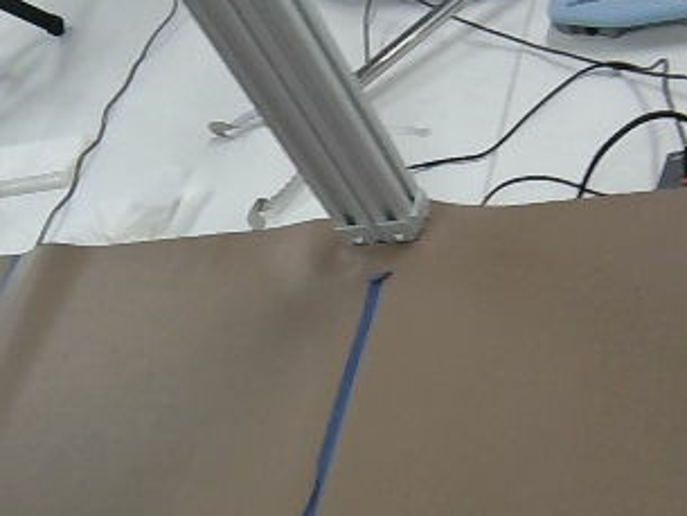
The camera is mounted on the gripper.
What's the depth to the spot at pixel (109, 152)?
The spot at pixel (109, 152) sits about 1.209 metres away.
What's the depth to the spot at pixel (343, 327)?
The spot at pixel (343, 327) sits about 0.731 metres away.
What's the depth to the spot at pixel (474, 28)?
The spot at pixel (474, 28) sits about 1.043 metres away.
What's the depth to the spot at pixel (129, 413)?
The spot at pixel (129, 413) sits about 0.776 metres away.
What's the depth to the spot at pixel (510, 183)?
The spot at pixel (510, 183) sits about 0.895 metres away.
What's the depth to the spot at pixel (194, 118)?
The spot at pixel (194, 118) sits about 1.171 metres away.
